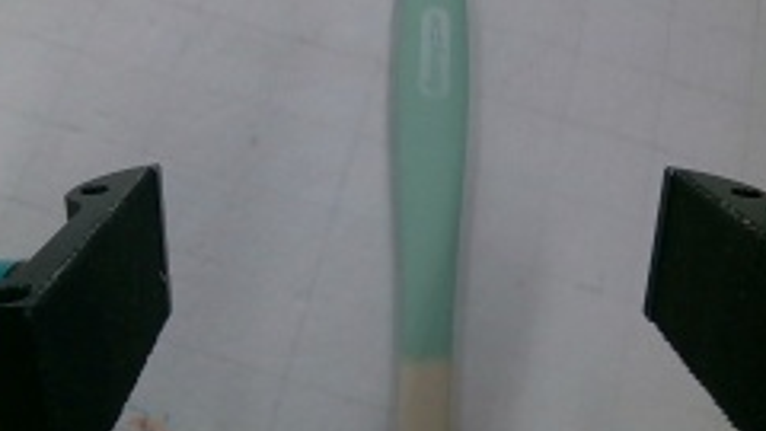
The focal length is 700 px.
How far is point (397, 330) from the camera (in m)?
0.154
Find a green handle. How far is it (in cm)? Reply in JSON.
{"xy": [429, 106], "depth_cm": 16.8}
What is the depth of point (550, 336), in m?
0.156
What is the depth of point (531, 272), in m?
0.160
